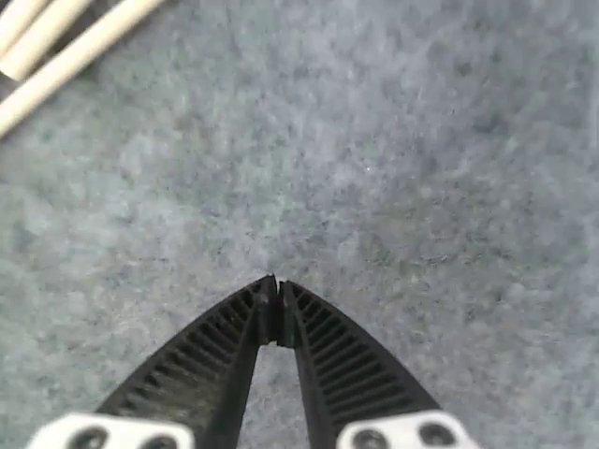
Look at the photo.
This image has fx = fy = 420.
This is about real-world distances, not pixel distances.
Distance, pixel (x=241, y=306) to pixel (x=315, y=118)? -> It comes to 0.06 metres.
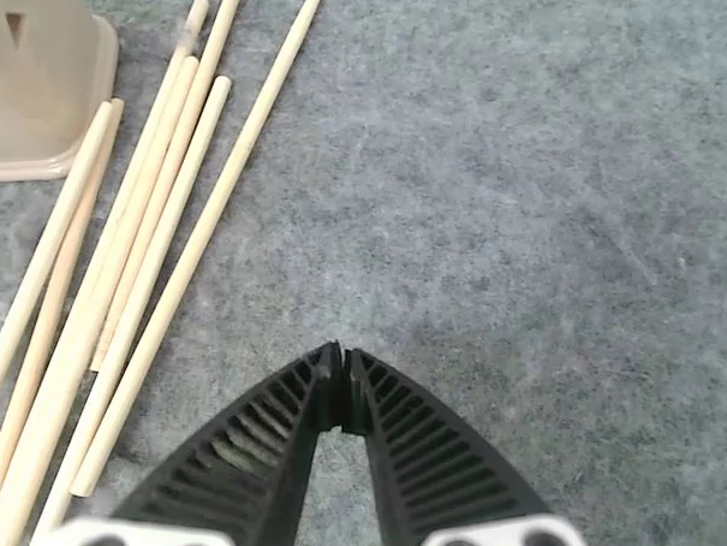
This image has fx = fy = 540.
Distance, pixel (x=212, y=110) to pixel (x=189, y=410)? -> It comes to 0.10 metres.
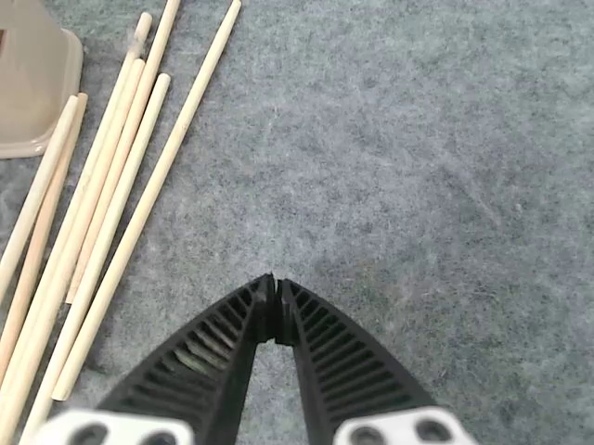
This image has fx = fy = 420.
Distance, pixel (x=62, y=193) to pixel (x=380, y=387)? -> It comes to 0.16 metres.
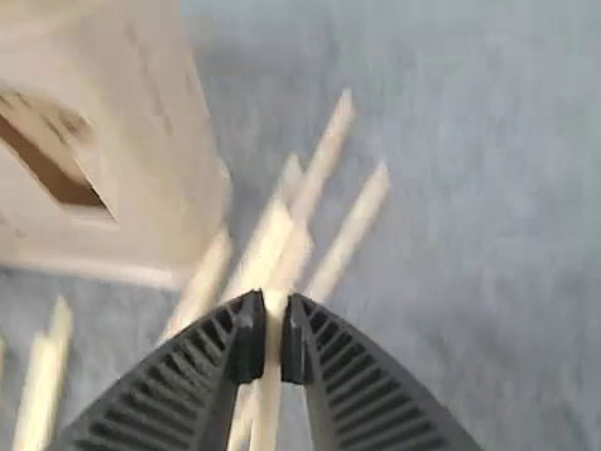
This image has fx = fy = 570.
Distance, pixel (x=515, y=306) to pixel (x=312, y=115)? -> It comes to 0.15 metres.
